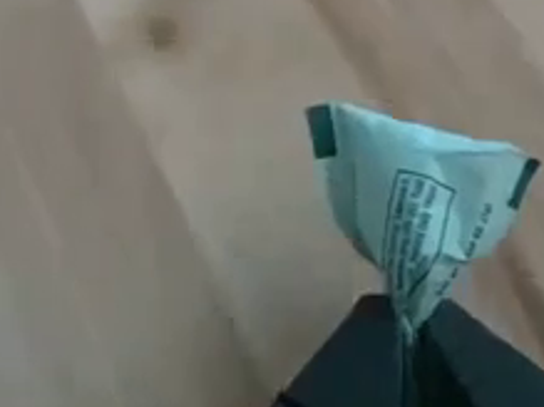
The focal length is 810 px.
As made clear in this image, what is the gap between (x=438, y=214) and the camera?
0.098m

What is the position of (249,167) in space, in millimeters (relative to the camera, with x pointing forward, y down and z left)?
(123, -5, 3)

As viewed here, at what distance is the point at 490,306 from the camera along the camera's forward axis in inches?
4.61

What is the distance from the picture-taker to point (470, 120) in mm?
124

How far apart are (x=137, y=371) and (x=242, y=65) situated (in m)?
0.048

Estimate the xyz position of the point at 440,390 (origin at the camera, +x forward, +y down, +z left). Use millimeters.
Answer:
(88, 21, -19)

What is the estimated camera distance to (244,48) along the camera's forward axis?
0.128 m

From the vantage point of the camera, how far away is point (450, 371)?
0.085m

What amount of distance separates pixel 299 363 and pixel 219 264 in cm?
1.8

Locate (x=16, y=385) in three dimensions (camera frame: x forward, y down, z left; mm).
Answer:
(116, 25, 35)

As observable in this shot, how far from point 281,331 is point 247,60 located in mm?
42

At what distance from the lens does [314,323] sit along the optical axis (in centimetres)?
11.7

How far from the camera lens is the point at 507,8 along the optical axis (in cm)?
12.8

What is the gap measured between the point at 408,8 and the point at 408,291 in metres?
0.052

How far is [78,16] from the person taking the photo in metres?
0.130

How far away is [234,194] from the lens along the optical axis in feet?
0.400
